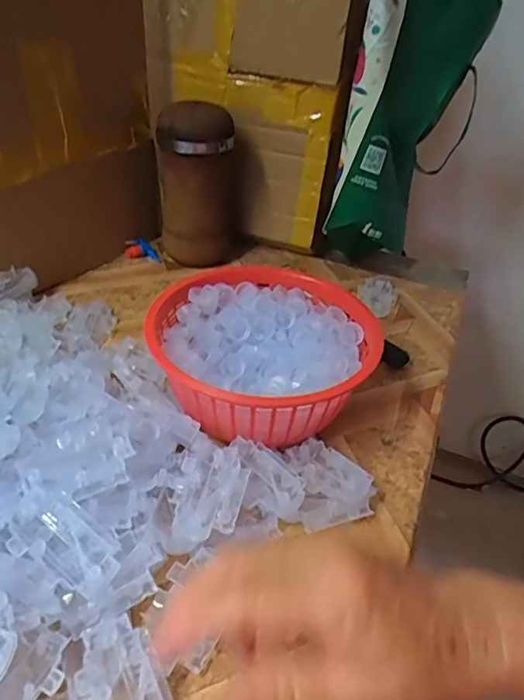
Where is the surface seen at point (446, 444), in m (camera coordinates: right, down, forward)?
(0.526, 0.269, 1.556)

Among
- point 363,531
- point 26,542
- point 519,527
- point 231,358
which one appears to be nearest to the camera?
point 26,542

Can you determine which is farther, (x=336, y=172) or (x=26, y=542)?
(x=336, y=172)

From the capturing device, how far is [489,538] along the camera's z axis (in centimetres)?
131.7

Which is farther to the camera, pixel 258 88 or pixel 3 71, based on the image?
pixel 258 88

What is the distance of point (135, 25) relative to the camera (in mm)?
593

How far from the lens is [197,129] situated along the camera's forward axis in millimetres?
587

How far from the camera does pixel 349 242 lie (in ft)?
2.275

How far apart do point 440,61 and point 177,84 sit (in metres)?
0.360

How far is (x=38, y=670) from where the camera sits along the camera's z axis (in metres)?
0.288

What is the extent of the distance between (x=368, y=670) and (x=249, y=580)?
59mm

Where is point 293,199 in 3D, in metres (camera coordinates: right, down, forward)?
(0.041, -0.196, 0.710)

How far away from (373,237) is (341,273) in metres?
0.068

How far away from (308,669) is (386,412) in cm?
29.2

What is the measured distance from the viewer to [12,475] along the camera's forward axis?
13.63 inches

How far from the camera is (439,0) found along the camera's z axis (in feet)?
2.318

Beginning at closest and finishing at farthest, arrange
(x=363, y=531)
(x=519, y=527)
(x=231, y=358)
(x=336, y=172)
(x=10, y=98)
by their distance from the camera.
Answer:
(x=363, y=531) < (x=231, y=358) < (x=10, y=98) < (x=336, y=172) < (x=519, y=527)

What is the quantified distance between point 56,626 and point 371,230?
1.752ft

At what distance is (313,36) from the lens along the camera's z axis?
643 mm

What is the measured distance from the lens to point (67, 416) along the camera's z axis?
405 mm

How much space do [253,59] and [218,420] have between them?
56.6cm

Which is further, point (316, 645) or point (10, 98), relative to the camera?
point (10, 98)

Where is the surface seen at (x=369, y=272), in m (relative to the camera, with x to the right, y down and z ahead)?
(0.144, -0.104, 0.730)
